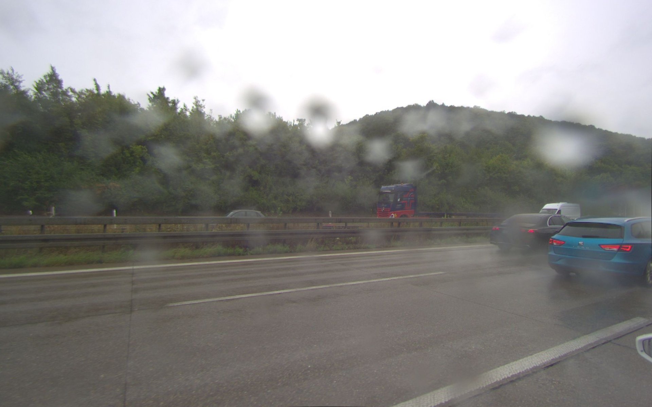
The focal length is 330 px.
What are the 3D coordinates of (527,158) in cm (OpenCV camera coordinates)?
(4369, -1003, 7346)

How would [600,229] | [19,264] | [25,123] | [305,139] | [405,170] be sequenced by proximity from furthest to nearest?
[405,170] → [305,139] → [25,123] → [19,264] → [600,229]

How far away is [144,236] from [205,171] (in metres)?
28.1

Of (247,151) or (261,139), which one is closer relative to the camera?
(247,151)

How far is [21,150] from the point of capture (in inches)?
1093

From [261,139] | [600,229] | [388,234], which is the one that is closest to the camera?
[600,229]

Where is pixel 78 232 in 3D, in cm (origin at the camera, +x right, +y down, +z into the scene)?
(-642, 65, 858)

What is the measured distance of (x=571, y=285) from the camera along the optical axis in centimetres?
621

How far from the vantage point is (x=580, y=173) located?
237 ft

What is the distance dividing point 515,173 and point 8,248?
6874 cm

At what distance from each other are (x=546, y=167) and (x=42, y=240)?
257 feet

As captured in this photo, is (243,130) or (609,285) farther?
(243,130)

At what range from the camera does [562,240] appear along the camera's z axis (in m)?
6.39

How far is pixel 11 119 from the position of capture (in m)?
30.5

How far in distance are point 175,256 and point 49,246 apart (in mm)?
3218

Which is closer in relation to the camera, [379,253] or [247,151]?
[379,253]

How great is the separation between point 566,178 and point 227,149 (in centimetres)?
7384

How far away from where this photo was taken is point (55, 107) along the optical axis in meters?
29.4

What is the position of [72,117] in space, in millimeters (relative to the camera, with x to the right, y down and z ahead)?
(-22900, -7575, 29900)

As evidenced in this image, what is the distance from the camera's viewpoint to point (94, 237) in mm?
8759

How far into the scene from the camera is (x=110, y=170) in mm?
31407

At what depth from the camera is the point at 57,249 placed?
844cm

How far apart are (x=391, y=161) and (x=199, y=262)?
41.6 meters
